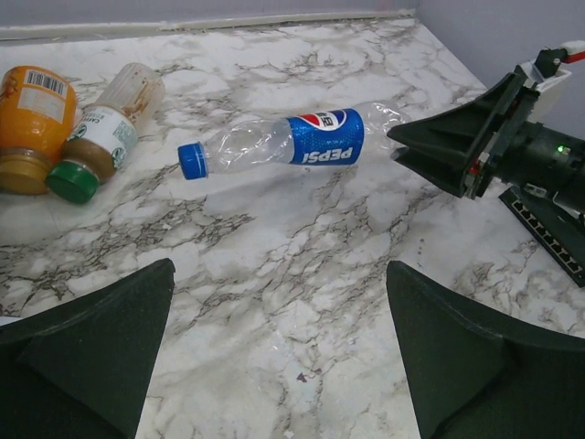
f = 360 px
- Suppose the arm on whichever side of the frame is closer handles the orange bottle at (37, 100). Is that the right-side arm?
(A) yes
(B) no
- B
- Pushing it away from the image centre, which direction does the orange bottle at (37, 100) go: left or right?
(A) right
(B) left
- B
